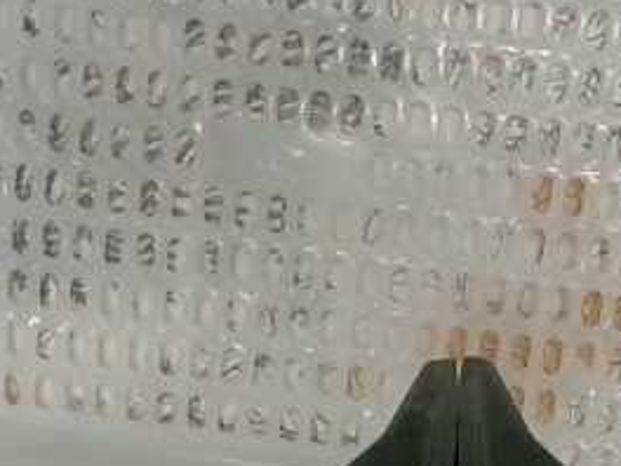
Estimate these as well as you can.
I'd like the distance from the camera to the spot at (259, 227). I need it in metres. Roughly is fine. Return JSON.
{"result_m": 0.28}
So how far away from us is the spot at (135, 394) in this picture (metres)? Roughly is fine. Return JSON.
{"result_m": 0.30}
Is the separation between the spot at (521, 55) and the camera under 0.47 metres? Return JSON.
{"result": true}
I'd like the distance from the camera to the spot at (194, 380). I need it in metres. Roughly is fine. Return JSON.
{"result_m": 0.29}
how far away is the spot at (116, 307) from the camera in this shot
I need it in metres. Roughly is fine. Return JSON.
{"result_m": 0.30}
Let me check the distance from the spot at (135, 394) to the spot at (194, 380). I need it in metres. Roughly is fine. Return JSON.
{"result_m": 0.02}
